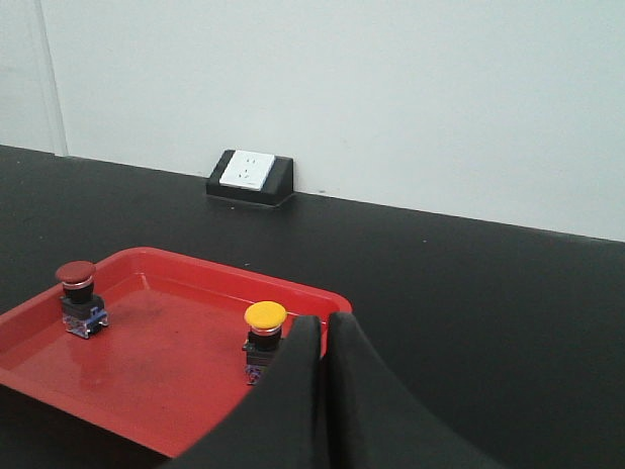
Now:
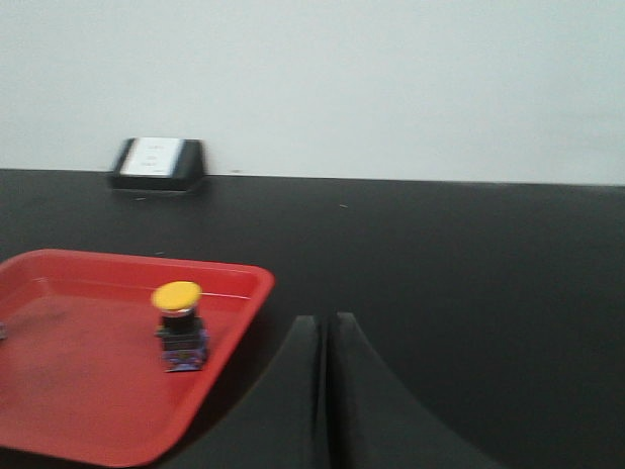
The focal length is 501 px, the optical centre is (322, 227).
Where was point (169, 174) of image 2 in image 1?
[260, 188]
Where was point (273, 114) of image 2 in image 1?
[365, 142]
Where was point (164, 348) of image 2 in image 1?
[247, 361]
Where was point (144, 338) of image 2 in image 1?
[228, 346]
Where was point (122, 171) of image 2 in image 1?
[218, 179]
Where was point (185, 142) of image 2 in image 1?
[277, 158]
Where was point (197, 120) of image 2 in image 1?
[292, 140]
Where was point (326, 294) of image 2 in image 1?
[400, 330]
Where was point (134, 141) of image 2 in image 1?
[230, 152]
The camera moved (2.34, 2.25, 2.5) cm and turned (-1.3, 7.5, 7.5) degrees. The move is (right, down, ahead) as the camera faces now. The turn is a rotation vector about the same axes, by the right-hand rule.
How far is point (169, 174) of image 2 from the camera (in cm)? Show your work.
Same point in image 1: (260, 188)
Lens distortion: small
Without the rotation = (260, 188) rotated by (1.3, -7.5, -7.5) degrees = (186, 188)
Shift in x = 186 - 169 = 17 px
Pixels from centre = 186 - 322 = -136 px
Depth = (focal length · move right - pixels from centre · move ahead) / shift = (501 · 2.34 - (-136) · 2.5) / 17 = (1172.34 - (-340)) / 17 = 1512.34 / 17 = 89.0 cm
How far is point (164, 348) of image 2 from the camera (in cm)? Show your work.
Same point in image 1: (247, 361)
Lens distortion: small
Without the rotation = (247, 361) rotated by (1.3, -7.5, -7.5) degrees = (197, 365)
Shift in x = 197 - 164 = 33 px
Pixels from centre = 197 - 322 = -125 px
Depth = (focal length · move right - pixels from centre · move ahead) / shift = (501 · 2.34 - (-125) · 2.5) / 33 = (1172.34 - (-312.5)) / 33 = 1484.84 / 33 = 45.0 cm
